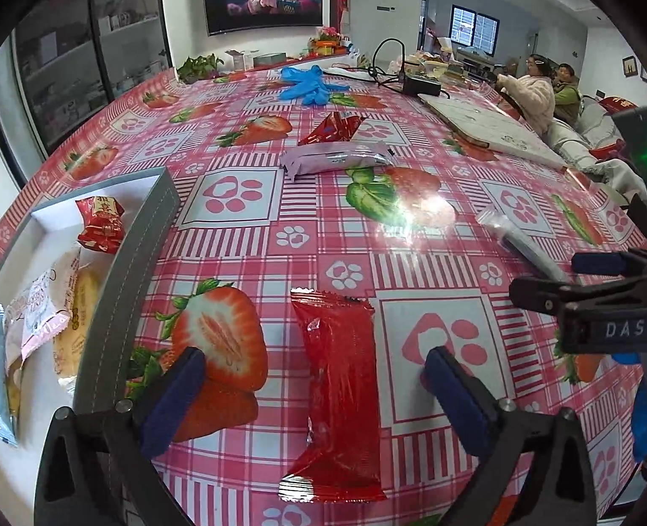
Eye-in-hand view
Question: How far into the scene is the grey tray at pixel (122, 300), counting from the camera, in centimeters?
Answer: Maybe 10.1 centimeters.

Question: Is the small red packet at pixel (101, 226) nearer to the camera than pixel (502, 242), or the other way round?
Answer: It looks like the small red packet at pixel (101, 226) is nearer.

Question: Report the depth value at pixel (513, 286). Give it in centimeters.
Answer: It's about 12.5 centimeters away.

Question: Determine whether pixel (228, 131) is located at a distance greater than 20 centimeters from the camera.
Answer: Yes

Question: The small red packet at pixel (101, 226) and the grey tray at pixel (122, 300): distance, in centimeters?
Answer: Approximately 6.2 centimeters.

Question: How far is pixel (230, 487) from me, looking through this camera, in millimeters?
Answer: Estimated at 70 millimeters.

